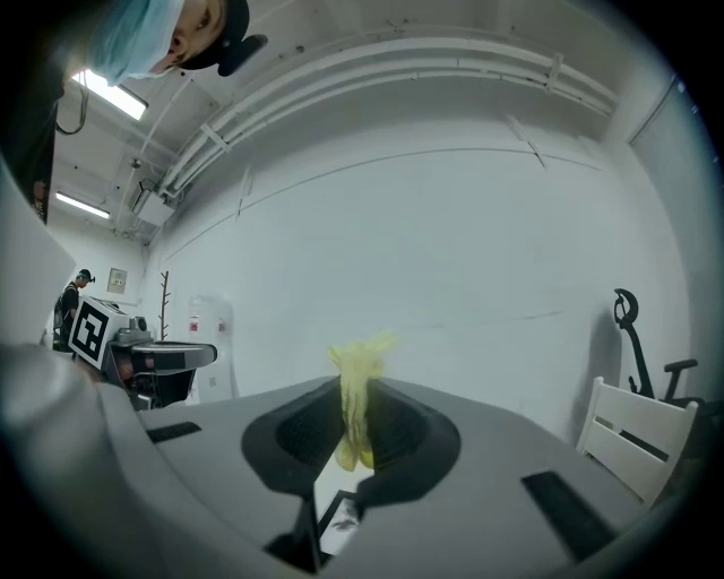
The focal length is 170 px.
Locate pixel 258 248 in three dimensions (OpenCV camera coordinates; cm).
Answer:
(-74.9, -30.6, 113.3)

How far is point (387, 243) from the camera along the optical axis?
0.868 metres

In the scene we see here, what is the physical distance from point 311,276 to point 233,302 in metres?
0.723

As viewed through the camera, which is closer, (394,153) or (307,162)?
(394,153)

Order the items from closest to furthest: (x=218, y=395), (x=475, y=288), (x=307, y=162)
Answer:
1. (x=475, y=288)
2. (x=218, y=395)
3. (x=307, y=162)

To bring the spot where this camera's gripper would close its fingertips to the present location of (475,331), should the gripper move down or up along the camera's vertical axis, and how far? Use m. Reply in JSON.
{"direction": "down", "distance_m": 0.139}

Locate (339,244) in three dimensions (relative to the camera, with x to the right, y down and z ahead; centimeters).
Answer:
(-11.5, -25.4, 94.3)

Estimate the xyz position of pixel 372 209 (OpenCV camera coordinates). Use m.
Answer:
(0.072, -0.461, 0.928)

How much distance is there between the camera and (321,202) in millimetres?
1042

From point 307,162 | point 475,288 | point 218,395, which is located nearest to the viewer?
point 475,288

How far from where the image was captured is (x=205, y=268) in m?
1.337

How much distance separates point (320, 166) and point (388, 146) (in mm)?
526

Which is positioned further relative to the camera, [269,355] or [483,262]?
[269,355]

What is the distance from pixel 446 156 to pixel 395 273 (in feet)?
2.840

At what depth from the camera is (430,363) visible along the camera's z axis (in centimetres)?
70.7

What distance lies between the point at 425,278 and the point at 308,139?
1.666 meters

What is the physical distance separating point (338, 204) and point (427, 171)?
58.6 cm

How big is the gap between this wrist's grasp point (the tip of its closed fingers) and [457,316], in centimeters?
75.8

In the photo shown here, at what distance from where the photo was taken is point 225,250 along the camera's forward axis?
1266 millimetres

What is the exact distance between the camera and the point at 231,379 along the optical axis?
1002 millimetres

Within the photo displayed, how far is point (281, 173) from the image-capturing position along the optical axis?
1.256 metres

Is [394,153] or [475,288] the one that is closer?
[475,288]

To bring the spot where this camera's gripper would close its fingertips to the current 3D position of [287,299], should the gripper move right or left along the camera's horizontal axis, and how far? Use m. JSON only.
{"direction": "left", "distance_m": 0.426}

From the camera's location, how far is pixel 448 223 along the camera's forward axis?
0.796 metres

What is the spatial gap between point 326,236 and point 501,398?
1.252m

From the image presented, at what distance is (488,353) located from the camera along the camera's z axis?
640mm

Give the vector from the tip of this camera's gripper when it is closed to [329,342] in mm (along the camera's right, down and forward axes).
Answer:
(-151, 220, 752)
